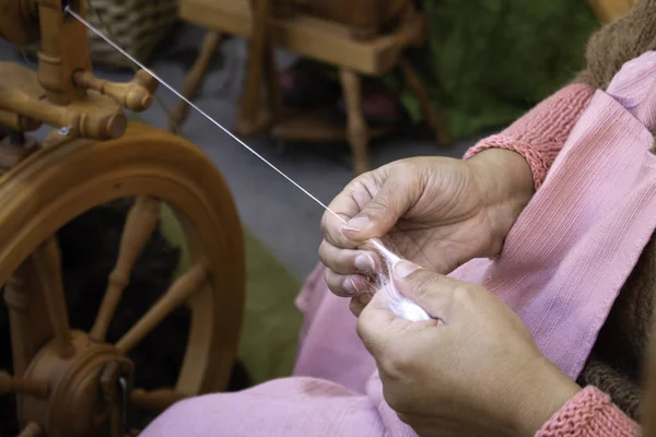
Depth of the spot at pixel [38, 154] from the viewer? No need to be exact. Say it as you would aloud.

Eighty-eight centimetres

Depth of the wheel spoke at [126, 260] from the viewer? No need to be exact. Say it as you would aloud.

One hundred centimetres

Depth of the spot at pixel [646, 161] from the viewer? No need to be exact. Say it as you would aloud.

Eighty-six centimetres

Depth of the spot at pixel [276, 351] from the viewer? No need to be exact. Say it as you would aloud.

One hundred thirty-nine centimetres

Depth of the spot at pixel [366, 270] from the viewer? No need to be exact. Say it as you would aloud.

Eighty-four centimetres

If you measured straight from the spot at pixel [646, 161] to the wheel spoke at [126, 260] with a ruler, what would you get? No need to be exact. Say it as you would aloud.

Forty-four centimetres

